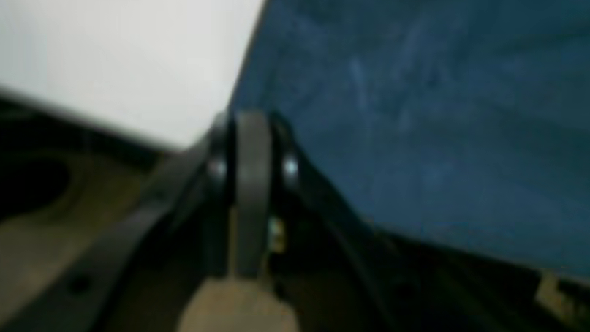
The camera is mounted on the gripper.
Ranking the spot at pixel x=524, y=143 and the spot at pixel x=32, y=44 by depth, the farther comes out as the spot at pixel x=524, y=143.
Ranking the spot at pixel x=333, y=38 and the spot at pixel x=547, y=170 by depth, the farther comes out as the spot at pixel x=547, y=170.
Ranking the spot at pixel x=425, y=79 and the spot at pixel x=75, y=36 by depth, the farther comes out as the spot at pixel x=425, y=79.
The camera is separated from the spot at pixel x=376, y=39 by 123 mm.
The distance separating the spot at pixel x=376, y=39 and the spot at pixel x=32, y=44 is roughly 101 mm.
Between the spot at pixel x=75, y=36 and the spot at pixel x=524, y=143, the distance is 144 mm.
